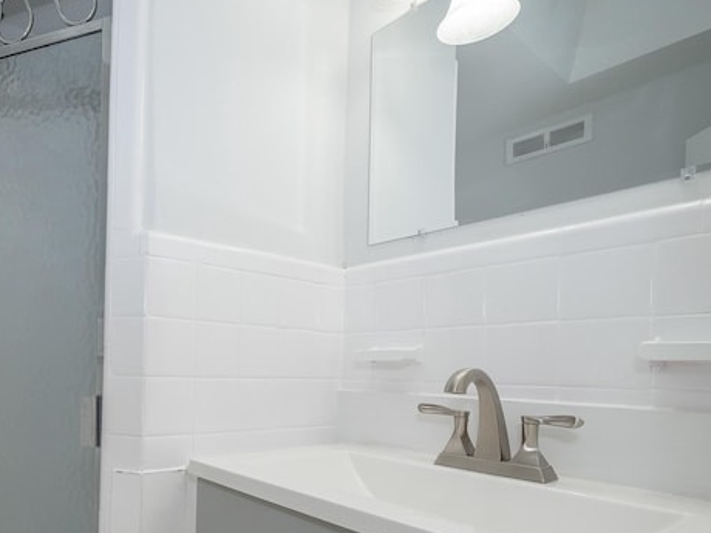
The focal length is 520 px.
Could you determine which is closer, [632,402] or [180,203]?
[632,402]

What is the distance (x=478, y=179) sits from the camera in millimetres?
1207

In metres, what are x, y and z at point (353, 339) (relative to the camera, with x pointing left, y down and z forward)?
(0.01, 0.19, 1.37)

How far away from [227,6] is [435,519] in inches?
46.7

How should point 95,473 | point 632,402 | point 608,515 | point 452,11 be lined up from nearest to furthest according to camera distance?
point 608,515 → point 632,402 → point 95,473 → point 452,11

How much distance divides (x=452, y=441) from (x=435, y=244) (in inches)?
18.0

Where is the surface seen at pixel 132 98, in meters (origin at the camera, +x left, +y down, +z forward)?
(0.47, -0.36, 1.09)

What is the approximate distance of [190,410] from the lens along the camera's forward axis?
1068 mm

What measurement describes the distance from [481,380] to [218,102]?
0.84m

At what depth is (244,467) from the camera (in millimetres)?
951

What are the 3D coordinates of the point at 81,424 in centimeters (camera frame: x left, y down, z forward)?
(62, 36, 112)

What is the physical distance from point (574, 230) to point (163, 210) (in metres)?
0.82

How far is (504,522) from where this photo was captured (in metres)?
0.85

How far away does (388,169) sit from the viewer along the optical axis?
140 centimetres

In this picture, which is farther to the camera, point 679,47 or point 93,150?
point 93,150

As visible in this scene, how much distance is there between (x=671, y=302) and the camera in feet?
2.92

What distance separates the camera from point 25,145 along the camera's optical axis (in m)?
1.28

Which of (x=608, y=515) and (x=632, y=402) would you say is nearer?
(x=608, y=515)

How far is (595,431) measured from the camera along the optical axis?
3.02ft

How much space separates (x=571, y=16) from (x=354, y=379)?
93cm

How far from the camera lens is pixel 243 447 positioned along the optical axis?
3.78 ft

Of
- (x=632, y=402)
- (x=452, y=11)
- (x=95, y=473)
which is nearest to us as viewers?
(x=632, y=402)

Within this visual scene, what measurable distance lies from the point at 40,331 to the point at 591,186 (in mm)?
1245
